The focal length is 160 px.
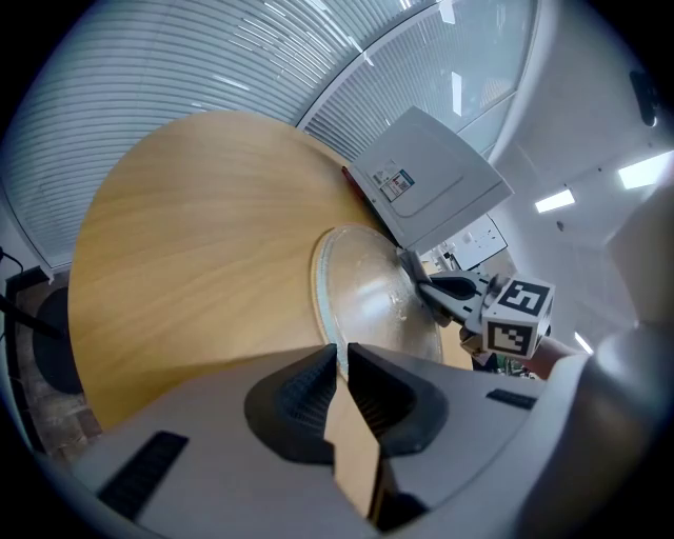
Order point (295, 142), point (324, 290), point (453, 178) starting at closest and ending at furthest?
point (324, 290) → point (453, 178) → point (295, 142)

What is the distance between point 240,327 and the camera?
3.15 inches

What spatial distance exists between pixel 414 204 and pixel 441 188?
6.1 centimetres

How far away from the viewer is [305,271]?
138mm

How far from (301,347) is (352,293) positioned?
0.076 meters

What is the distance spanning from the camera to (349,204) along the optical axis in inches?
11.63

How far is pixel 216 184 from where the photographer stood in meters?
0.112

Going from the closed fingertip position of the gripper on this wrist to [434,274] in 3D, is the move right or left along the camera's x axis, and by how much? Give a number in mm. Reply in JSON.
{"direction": "right", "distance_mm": 161}

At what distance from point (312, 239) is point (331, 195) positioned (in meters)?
0.139

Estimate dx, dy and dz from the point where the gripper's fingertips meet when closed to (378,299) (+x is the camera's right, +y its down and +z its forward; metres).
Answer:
(0.038, -0.019, 0.067)

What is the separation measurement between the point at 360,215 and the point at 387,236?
0.265 feet

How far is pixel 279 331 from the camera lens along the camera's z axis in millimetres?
95

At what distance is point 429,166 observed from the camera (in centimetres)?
25.8

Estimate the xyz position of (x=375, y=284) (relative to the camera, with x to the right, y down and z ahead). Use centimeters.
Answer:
(4.5, 1.9, 19.0)

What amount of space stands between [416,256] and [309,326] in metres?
0.216

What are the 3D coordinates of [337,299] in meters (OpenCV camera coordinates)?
(-0.001, 0.027, 0.139)

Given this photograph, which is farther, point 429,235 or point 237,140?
point 429,235

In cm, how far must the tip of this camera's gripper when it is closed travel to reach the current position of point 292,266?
7.5

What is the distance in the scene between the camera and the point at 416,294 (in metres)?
0.259

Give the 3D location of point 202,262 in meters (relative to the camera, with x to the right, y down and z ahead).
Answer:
(-0.084, -0.004, 0.081)

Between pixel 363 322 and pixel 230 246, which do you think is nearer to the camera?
pixel 230 246

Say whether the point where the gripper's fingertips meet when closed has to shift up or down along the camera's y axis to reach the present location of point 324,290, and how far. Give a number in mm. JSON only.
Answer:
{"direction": "up", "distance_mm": 35}

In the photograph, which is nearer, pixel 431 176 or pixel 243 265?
pixel 243 265

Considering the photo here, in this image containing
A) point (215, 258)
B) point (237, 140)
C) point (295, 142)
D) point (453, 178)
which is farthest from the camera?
point (295, 142)

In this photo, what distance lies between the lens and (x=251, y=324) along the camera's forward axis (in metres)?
0.085

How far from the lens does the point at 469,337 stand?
171 millimetres

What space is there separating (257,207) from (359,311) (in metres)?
0.140
